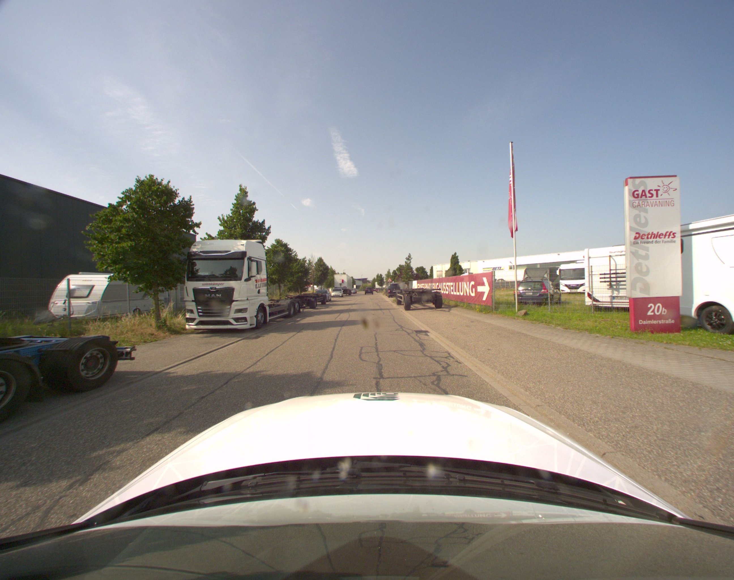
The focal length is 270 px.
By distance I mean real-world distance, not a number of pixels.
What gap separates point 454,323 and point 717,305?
21.8 ft

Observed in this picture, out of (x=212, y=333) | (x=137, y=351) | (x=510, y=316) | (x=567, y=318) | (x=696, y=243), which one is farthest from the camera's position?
(x=510, y=316)

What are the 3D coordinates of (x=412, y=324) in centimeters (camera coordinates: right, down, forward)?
(171, 150, 1163)

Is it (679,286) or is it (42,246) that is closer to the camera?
(679,286)

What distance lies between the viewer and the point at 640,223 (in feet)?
23.1

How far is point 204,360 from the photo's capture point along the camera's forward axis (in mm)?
6671

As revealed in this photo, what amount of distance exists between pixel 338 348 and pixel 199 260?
720 centimetres

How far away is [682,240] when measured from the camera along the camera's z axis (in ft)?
24.0

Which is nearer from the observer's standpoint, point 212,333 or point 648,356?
point 648,356

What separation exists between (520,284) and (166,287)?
48.7 feet

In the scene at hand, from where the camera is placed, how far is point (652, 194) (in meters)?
7.03

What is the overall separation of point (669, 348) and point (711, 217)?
3.82 m

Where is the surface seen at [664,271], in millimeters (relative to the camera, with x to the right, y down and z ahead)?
(7519, -424, 7067)

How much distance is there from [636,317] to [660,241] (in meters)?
2.02

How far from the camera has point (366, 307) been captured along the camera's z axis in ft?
69.6

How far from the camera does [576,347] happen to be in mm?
6034

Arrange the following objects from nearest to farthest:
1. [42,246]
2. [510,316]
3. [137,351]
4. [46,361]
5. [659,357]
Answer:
[46,361], [659,357], [137,351], [510,316], [42,246]

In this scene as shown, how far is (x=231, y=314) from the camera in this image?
10.3m

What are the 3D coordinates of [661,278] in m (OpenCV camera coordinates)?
(7.43, -0.26, 7.06)

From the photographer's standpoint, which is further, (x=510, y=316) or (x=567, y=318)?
(x=510, y=316)

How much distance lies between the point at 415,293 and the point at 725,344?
12.7m

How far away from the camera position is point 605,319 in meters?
8.98

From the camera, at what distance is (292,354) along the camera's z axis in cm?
674
